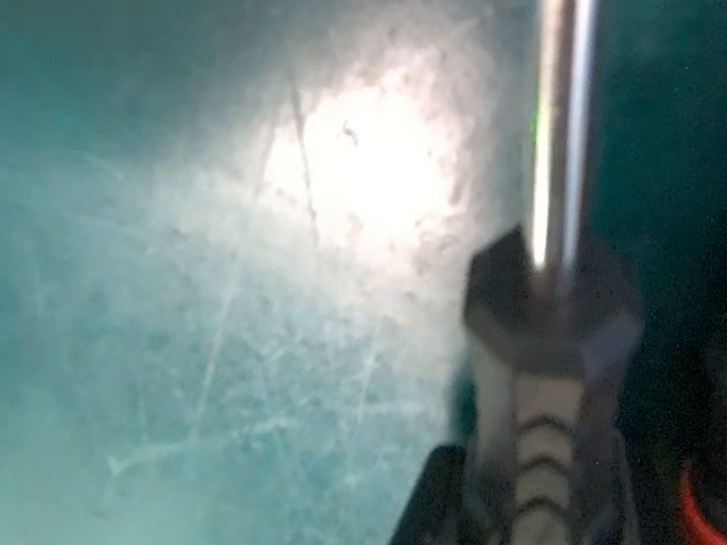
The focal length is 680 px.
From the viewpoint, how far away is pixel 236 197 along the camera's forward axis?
0.09 m

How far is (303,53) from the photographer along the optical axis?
78 mm

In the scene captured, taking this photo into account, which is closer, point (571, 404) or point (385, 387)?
point (571, 404)

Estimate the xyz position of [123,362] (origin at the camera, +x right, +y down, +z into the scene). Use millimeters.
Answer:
(-34, 11, 117)

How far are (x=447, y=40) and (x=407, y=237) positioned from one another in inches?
0.98

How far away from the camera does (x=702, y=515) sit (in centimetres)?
7.5

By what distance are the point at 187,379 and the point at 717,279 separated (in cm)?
7.8

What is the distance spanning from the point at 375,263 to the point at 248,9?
3.3 centimetres

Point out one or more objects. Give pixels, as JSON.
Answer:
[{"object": "grey ribbed-handled screwdriver", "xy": [550, 363]}]

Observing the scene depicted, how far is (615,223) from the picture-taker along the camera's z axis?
7.5 cm

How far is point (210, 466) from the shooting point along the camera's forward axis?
0.406 feet

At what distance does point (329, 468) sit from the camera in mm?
115

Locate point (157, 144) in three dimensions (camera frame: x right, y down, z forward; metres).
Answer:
(-0.025, -0.016, 0.092)

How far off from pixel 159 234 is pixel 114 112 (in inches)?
0.66

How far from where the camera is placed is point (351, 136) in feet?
0.27

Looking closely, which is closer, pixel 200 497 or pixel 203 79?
pixel 203 79

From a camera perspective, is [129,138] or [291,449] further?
[291,449]

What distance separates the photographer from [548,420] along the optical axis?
0.231 feet
